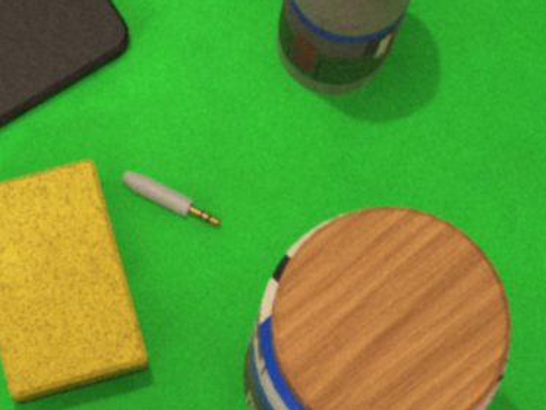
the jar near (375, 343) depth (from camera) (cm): 54
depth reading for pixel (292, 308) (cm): 54
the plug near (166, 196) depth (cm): 69
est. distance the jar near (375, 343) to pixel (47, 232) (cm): 18
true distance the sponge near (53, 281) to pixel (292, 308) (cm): 15
